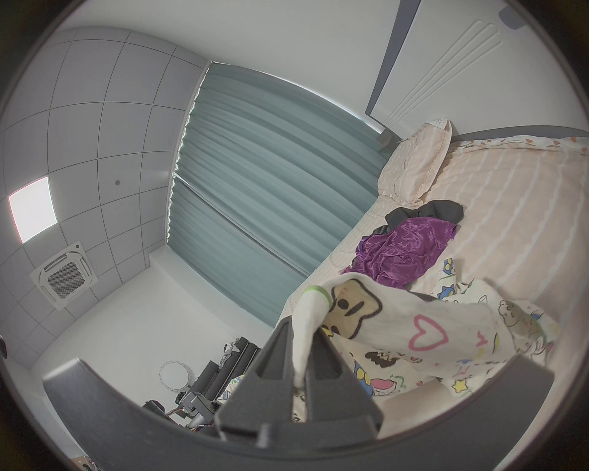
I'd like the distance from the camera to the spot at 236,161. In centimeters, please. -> 171.0 cm
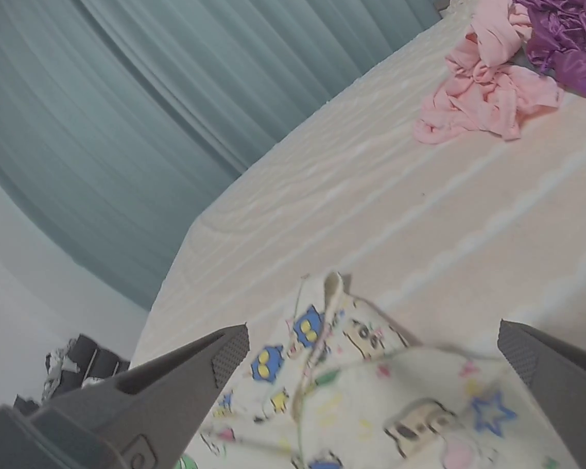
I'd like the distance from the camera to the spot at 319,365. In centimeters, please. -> 22.2 cm
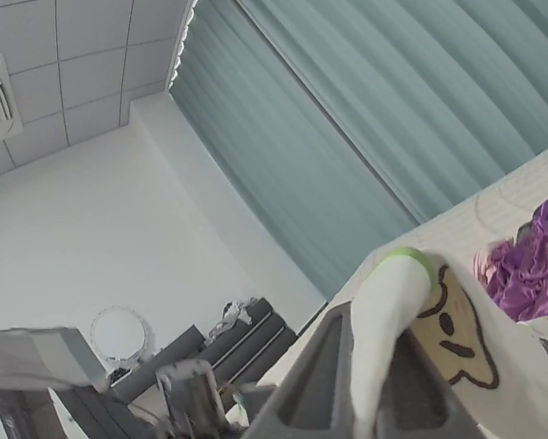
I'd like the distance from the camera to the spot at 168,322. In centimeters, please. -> 299.7 cm
